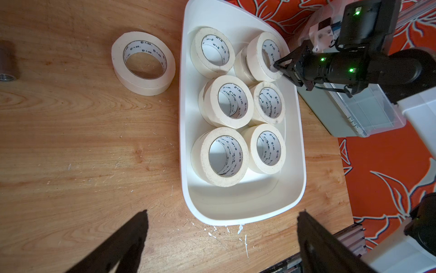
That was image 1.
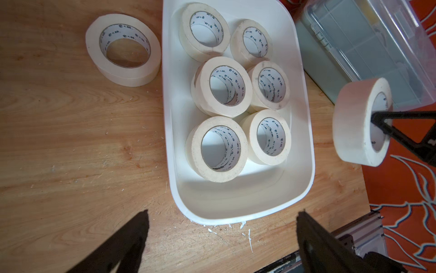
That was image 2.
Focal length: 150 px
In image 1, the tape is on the left.
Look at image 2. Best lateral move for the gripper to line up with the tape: left.
